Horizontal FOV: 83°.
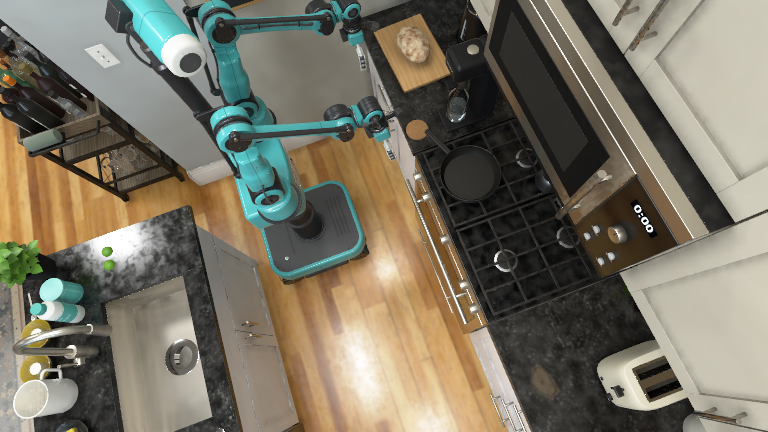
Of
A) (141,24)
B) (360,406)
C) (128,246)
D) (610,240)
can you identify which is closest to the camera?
(141,24)

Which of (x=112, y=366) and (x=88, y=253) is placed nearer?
(x=112, y=366)

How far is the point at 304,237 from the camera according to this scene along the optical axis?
2.407 meters

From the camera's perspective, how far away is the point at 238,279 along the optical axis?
7.168 feet

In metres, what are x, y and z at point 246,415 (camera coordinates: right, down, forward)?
(-0.534, 0.775, 1.685)

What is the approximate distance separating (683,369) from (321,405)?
1861mm

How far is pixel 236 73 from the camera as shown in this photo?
1419mm

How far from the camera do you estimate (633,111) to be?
0.829 m

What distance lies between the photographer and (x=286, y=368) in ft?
8.133

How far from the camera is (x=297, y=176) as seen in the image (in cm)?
182.3

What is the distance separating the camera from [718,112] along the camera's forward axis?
70.9 centimetres

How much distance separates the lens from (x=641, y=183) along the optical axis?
2.726 ft

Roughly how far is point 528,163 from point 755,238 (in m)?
1.082

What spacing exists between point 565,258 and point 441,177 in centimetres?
56.6

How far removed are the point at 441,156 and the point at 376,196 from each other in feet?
3.266

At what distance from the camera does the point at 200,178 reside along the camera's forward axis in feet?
9.161

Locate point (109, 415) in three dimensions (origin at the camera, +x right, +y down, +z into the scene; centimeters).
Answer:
(-100.8, 73.3, 159.3)

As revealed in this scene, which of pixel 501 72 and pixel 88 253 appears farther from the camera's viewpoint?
pixel 88 253

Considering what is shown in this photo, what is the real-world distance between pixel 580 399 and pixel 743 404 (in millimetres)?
670

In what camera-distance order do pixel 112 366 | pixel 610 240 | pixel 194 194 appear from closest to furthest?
pixel 610 240 < pixel 112 366 < pixel 194 194

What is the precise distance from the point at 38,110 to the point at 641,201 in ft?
8.014

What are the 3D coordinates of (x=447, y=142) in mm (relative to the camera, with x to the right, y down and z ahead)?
(271, -314, 1852)

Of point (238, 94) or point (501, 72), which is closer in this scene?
point (501, 72)
